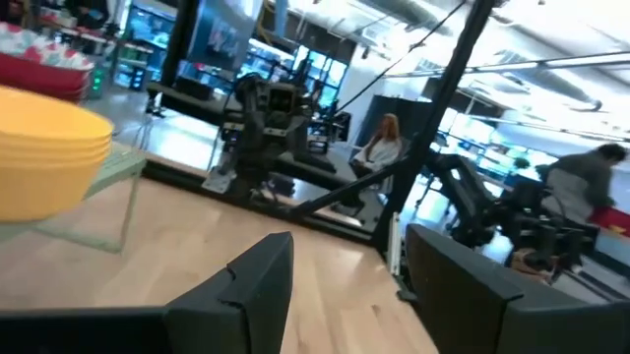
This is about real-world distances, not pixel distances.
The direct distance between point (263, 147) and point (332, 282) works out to 0.263 m.
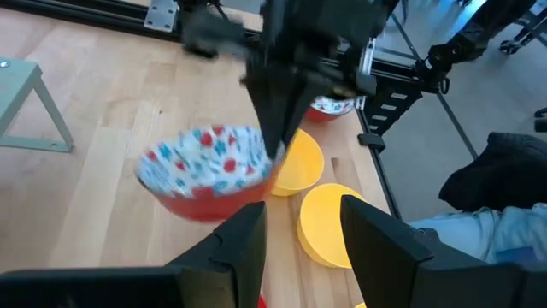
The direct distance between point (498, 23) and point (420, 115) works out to 1.676 m.
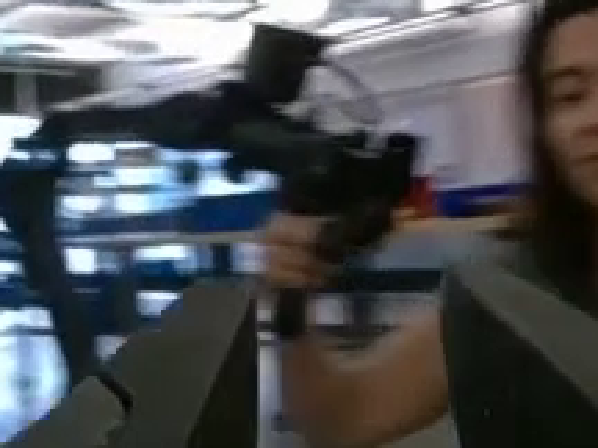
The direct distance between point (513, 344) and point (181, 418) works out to 0.032 m.
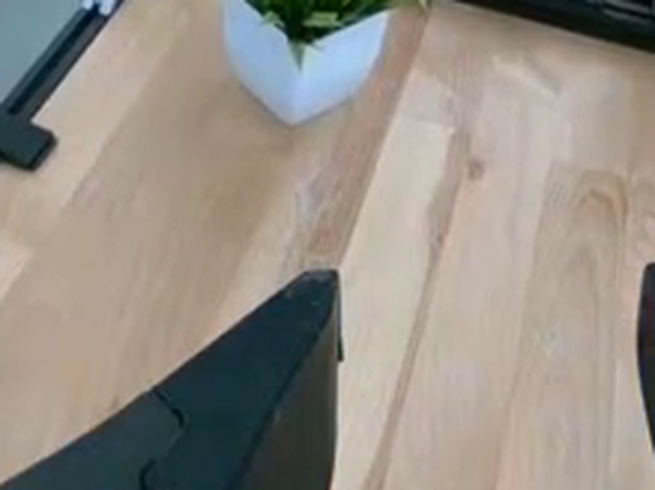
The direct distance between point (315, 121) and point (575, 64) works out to 0.183 m.
